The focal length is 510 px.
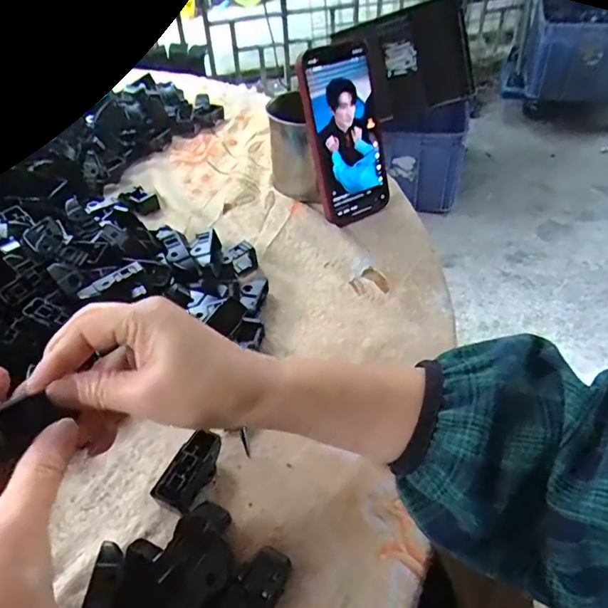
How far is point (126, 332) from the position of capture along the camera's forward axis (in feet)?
0.824

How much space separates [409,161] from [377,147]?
1.497 metres

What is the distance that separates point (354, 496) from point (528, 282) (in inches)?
61.48

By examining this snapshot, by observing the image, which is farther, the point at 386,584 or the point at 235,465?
the point at 235,465

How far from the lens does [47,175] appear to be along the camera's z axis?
53.1 centimetres

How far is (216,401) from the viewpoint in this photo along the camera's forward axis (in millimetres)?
246

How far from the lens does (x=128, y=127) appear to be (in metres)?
0.656

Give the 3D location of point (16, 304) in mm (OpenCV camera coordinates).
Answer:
(-212, 0, 373)

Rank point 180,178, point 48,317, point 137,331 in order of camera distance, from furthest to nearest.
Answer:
point 180,178
point 48,317
point 137,331

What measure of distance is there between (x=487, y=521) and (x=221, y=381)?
15.8cm

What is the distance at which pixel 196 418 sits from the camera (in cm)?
24.5

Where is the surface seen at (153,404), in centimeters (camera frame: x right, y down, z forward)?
(-7.2, 4.8, 24.2)

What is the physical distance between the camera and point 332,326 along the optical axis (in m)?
0.407

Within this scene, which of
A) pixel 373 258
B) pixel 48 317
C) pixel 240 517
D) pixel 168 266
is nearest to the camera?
pixel 240 517

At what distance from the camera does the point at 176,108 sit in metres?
0.702

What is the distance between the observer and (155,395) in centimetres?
24.1

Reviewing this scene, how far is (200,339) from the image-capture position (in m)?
0.253

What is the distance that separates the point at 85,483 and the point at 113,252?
0.616ft

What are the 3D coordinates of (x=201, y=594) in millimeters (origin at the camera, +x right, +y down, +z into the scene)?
(-51, 145, 253)

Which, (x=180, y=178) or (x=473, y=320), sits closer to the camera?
(x=180, y=178)

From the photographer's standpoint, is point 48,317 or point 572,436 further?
point 48,317

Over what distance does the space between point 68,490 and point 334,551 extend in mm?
169

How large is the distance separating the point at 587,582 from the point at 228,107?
69.7cm
